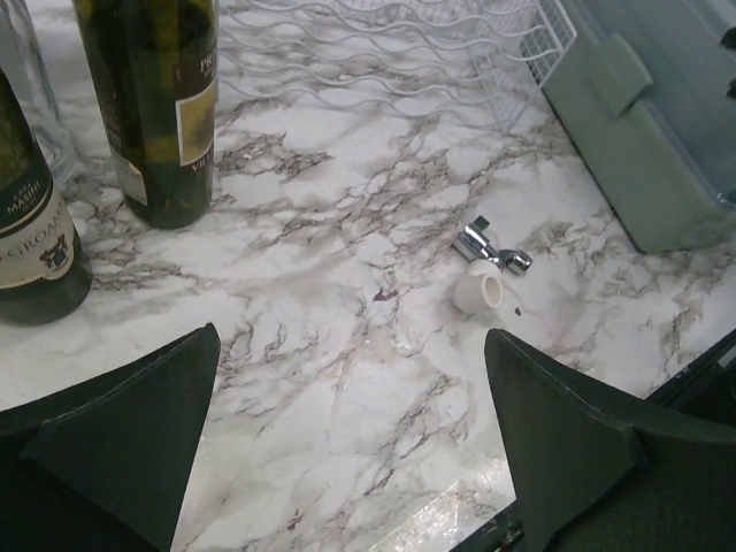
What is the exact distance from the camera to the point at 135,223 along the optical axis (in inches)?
15.21

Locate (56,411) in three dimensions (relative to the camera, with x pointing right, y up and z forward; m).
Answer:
(-0.057, -0.023, 0.080)

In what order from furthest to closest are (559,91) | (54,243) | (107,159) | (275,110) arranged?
(559,91) > (275,110) > (107,159) > (54,243)

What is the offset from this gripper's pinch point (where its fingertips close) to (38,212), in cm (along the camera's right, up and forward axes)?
(-17.7, 5.7, 9.6)

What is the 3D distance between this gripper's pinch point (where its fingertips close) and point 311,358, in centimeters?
23.8

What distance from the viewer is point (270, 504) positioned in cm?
32.0

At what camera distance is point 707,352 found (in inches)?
20.91

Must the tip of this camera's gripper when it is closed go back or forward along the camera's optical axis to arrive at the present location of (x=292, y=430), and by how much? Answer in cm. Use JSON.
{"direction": "forward", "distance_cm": 19.8}

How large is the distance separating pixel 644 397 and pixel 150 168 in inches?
20.16

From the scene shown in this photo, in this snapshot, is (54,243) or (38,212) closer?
(38,212)

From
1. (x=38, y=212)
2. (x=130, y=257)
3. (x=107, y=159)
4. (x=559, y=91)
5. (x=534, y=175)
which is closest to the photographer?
(x=38, y=212)

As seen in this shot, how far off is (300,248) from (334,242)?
0.03m

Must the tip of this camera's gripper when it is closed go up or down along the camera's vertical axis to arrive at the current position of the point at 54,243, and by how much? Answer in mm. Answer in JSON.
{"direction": "up", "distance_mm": 42}

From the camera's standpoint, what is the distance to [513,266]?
0.48 m

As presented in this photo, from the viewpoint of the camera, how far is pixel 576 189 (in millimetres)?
600

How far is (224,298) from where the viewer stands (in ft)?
1.25

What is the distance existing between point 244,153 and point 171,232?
0.12 meters

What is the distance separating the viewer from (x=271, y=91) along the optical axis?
0.51 meters

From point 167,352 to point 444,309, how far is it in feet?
1.14

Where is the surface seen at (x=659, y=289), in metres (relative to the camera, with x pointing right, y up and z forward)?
(0.359, -0.010, 0.557)

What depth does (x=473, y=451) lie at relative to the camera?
1.262 ft

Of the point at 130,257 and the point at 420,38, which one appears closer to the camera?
the point at 130,257

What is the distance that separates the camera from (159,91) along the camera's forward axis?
269 millimetres

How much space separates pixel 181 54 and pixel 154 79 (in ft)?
0.07

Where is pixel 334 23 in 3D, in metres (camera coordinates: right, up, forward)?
(-0.051, 0.349, 0.605)

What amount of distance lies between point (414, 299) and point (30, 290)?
301mm

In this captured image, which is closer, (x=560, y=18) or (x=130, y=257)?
(x=130, y=257)
